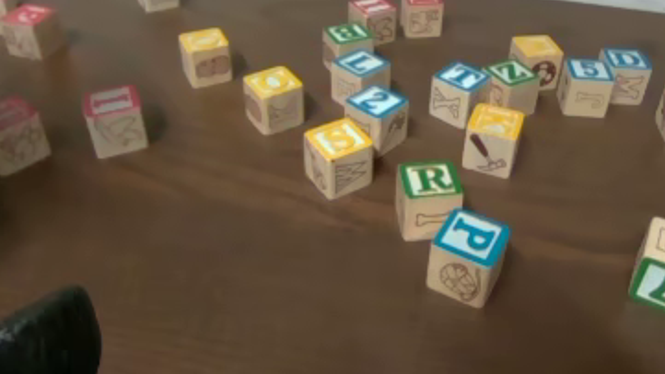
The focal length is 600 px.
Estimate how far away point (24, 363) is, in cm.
7.1
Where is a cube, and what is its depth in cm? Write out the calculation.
Position in the image: (468, 242)
Opposite edges: (451, 297), (480, 217)
Apparent span = sqrt((480 - 451)^2 + (297 - 217)^2) = 85 px
Real span: about 4.0 cm
Distance from the camera = focal length * real span / apparent span = 600 * 4.0 / 85 = 28.2 cm
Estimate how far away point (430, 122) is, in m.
0.411
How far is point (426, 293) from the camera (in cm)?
29.1
